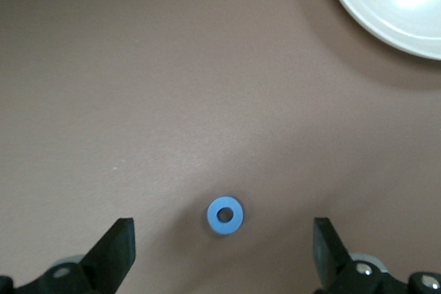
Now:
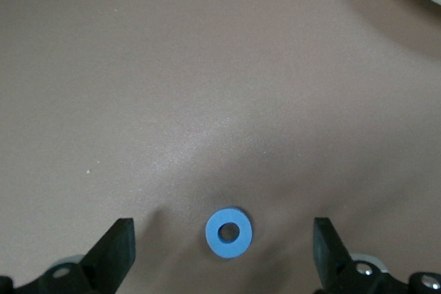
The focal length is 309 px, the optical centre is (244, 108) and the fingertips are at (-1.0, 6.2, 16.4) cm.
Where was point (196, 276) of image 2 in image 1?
[199, 249]
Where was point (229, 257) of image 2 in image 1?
[225, 233]
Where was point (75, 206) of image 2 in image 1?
[104, 195]
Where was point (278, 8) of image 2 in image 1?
[265, 41]
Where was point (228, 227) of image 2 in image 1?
[225, 210]
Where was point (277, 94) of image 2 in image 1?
[263, 109]
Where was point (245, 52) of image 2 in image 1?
[239, 75]
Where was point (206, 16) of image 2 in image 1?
[209, 46]
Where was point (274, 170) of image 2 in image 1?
[261, 168]
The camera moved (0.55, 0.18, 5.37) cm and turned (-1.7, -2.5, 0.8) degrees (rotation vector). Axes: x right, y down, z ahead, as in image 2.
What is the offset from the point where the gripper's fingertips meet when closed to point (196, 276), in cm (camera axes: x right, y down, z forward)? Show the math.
Match in image 1: (199, 249)
Lens distortion: small
Corrected for the turn = (199, 249) rotated by (1.7, 2.5, -0.8) degrees = (215, 238)
Disparity in y = 238 − 276 = -38 px
Pixels from centre = 238 − 108 = 130 px
Depth = (focal length × move down − pixels from centre × move ahead) ÷ disparity = (309 × 0.18 − 130 × 5.37) ÷ (-38) = (55.62 − 698.1) ÷ (-38) = -642.48 ÷ (-38) = 16.9 cm
Right of the camera = (x − centre x) × depth ÷ focal length = (196 − 244) × 16.9 ÷ 309 = -2.6 cm
Down from the camera = (y − centre y) × depth ÷ focal length = (276 − 108) × 16.9 ÷ 309 = 9.2 cm
From the fingertips = (right, down, depth) − fingertips = (-2.6, 9.2, 16.9) − (-1.0, 6.2, 16.4) = (-1.6, 3.0, 0.5) cm
Would closing now pinch that exact spot? no
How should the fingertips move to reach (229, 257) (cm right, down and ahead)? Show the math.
Match in image 1: (225, 233)
Lens distortion: small
Corrected for the turn = (225, 233) rotated by (1.7, 2.5, -0.8) degrees = (240, 222)
Disparity in y = 222 − 257 = -35 px
Pixels from centre = 222 − 108 = 114 px
Depth = (focal length × move down − pixels from centre × move ahead) ÷ disparity = (309 × 0.18 − 114 × 5.37) ÷ (-35) = (55.62 − 612.18) ÷ (-35) = -556.56 ÷ (-35) = 15.9 cm
Right of the camera = (x − centre x) × depth ÷ focal length = (229 − 244) × 15.9 ÷ 309 = -0.8 cm
Down from the camera = (y − centre y) × depth ÷ focal length = (257 − 108) × 15.9 ÷ 309 = 7.7 cm
From the fingertips = (right, down, depth) − fingertips = (-0.8, 7.7, 15.9) − (-1.0, 6.2, 16.4) = (0.2, 1.5, -0.5) cm
Would closing now pinch that exact spot? maybe
